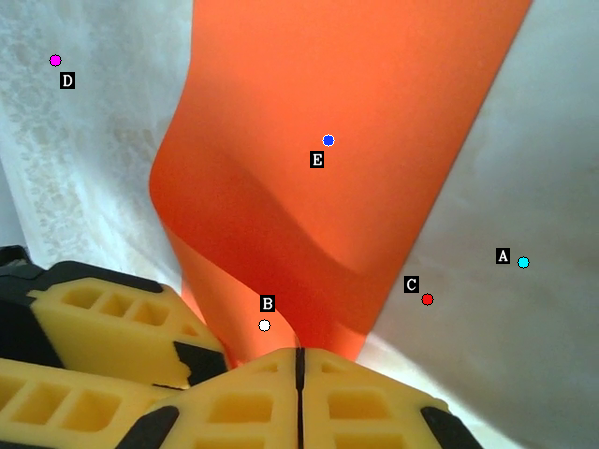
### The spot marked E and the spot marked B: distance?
6.6cm

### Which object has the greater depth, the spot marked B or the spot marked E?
the spot marked B

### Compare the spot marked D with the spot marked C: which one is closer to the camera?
the spot marked C

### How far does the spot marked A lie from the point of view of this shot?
6.9cm

